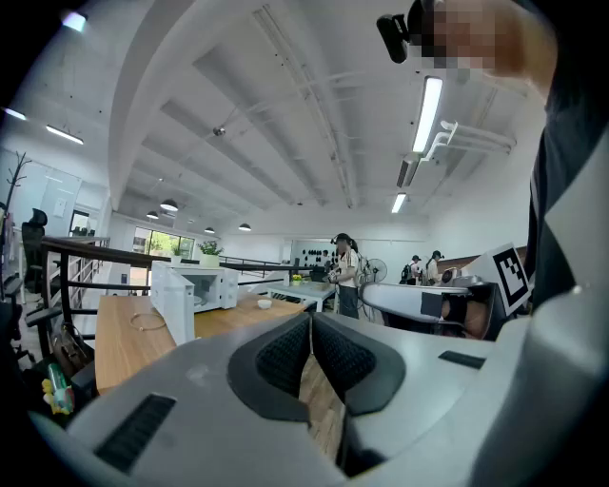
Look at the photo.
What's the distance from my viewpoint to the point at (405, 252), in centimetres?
438.5 centimetres
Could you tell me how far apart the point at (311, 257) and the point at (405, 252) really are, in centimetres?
365.5 centimetres
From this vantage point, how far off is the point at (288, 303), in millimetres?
1088 millimetres
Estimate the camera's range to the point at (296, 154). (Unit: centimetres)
309.7 centimetres
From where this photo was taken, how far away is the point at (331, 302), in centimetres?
307.1 centimetres
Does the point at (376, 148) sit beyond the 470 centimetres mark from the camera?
no
